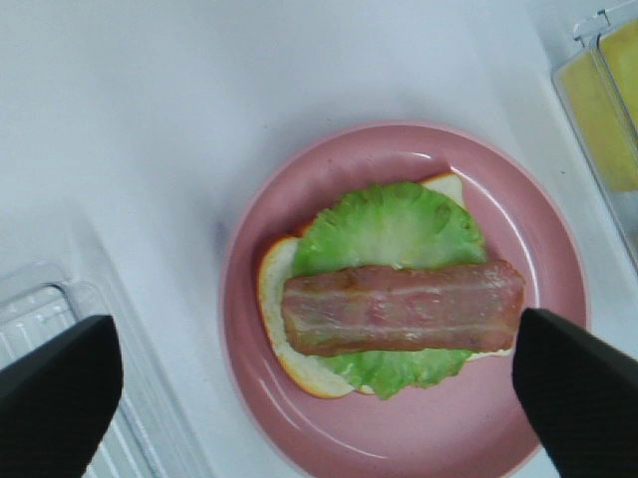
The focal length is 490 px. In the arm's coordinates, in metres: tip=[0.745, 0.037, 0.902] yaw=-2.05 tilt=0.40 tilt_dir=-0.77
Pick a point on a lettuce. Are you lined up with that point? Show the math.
Lettuce: at (400, 224)
Where the gripper would land: (278, 281)
Offset right in the image ≈ 0.067 m
Offset up in the image ≈ 0.032 m
Image right, in the arm's axes = (cos(yaw), sin(yaw)) = (cos(-2.05), sin(-2.05)) = (-0.461, -0.887)
Image up, in the arm's axes = (-sin(yaw), cos(yaw)) = (0.887, -0.461)
Move = offset right * image right + offset up * image up = 0.067 * (-0.461, -0.887) + 0.032 * (0.887, -0.461) = (-0.003, -0.074) m
Target = tip + move = (0.745, 0.037) + (-0.003, -0.074) = (0.742, -0.037) m
Length of the move = sqrt((-0.003)^2 + (-0.074)^2) = 0.074 m
Lined up (within 0.02 m)? 0.074 >= 0.02, so no
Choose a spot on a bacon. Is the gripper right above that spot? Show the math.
Bacon: at (366, 308)
Where the gripper would land: (278, 281)
Offset right in the image ≈ 0.047 m
Offset up in the image ≈ -0.013 m
Image right, in the arm's axes = (cos(yaw), sin(yaw)) = (cos(-2.05), sin(-2.05)) = (-0.461, -0.887)
Image up, in the arm's axes = (-sin(yaw), cos(yaw)) = (0.887, -0.461)
Move = offset right * image right + offset up * image up = 0.047 * (-0.461, -0.887) + (-0.013) * (0.887, -0.461) = (-0.033, -0.036) m
Target = tip + move = (0.745, 0.037) + (-0.033, -0.036) = (0.712, 0.001) m
Length of the move = sqrt((-0.033)^2 + (-0.036)^2) = 0.049 m
Lined up (within 0.02 m)? 0.049 >= 0.02, so no
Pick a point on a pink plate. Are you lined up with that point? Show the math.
Pink plate: at (464, 427)
Where the gripper would land: (278, 281)
Offset right in the image ≈ 0.113 m
Offset up in the image ≈ -0.088 m
Image right, in the arm's axes = (cos(yaw), sin(yaw)) = (cos(-2.05), sin(-2.05)) = (-0.461, -0.887)
Image up, in the arm's axes = (-sin(yaw), cos(yaw)) = (0.887, -0.461)
Move = offset right * image right + offset up * image up = 0.113 * (-0.461, -0.887) + (-0.088) * (0.887, -0.461) = (-0.130, -0.060) m
Target = tip + move = (0.745, 0.037) + (-0.130, -0.060) = (0.615, -0.023) m
Length of the move = sqrt((-0.130)^2 + (-0.060)^2) = 0.143 m
Lined up (within 0.02 m)? 0.143 >= 0.02, so no
